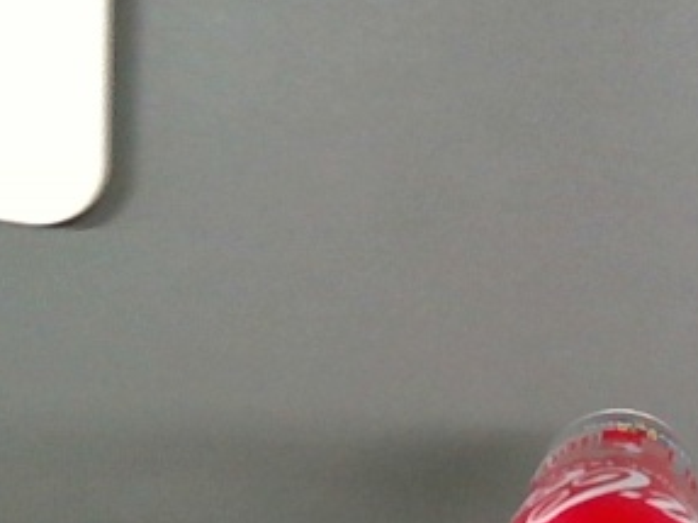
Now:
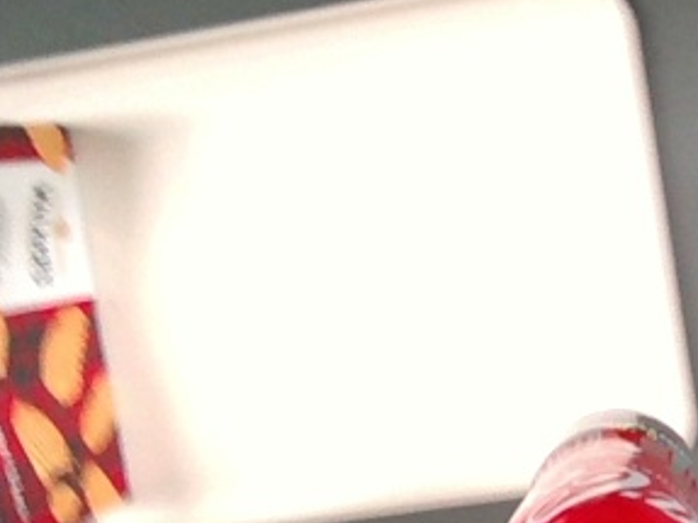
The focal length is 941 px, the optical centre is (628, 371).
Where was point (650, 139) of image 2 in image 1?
out of view
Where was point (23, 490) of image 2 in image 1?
out of view
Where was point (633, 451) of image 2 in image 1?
moved
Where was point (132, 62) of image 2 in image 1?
out of view
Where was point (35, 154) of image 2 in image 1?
out of view
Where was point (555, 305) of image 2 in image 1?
out of view
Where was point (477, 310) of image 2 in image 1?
out of view
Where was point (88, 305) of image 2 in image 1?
out of view
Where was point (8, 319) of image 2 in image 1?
out of view
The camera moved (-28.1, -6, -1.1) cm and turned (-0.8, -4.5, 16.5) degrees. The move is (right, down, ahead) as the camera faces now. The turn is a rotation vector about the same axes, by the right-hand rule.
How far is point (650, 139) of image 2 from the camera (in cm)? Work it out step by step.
Match in image 1: out of view, so can't triangulate
Depth by eye ≈ 47.1 cm
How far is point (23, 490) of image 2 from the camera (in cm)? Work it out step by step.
Match in image 1: out of view, so can't triangulate
Depth by eye ≈ 44.6 cm
